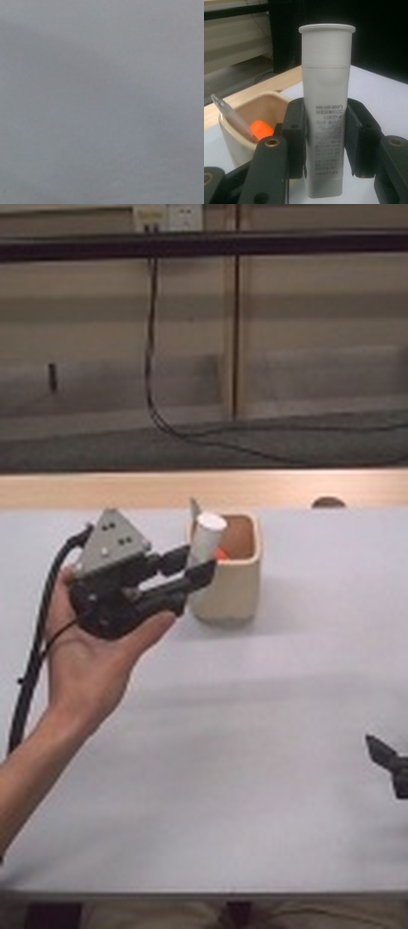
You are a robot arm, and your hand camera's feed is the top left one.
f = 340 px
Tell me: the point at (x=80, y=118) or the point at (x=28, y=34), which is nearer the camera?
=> The point at (x=80, y=118)
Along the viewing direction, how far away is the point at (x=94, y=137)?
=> 16.2 cm
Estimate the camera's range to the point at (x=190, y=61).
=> 20.2 cm
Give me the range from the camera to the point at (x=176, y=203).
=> 14.8 cm
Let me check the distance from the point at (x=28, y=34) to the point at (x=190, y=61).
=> 9.4 cm
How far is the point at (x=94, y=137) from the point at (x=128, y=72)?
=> 4.8 cm
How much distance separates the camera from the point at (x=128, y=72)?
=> 19.1 cm
